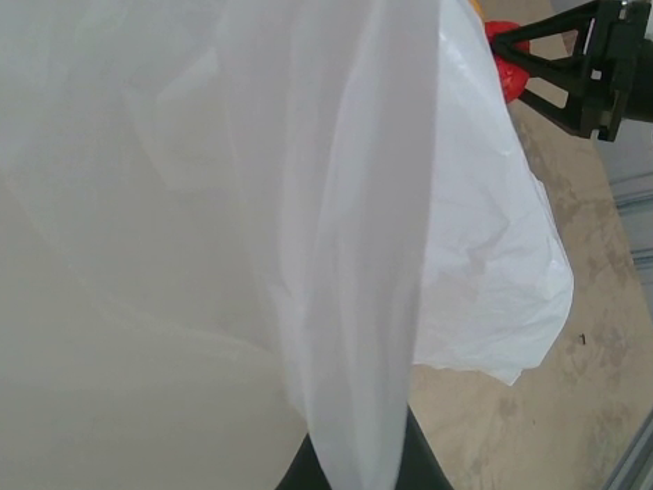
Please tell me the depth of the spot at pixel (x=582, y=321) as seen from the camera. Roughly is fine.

Approximately 52 centimetres.

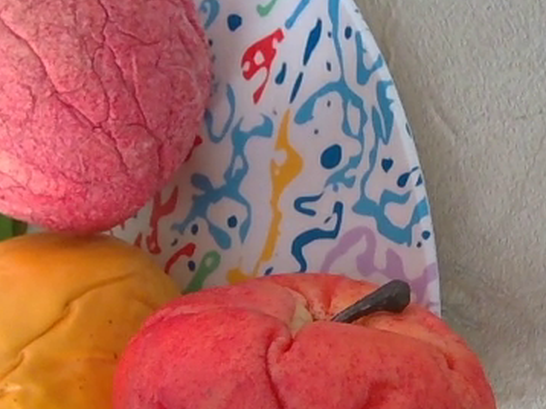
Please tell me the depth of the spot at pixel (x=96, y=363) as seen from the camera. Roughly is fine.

Approximately 10 centimetres.

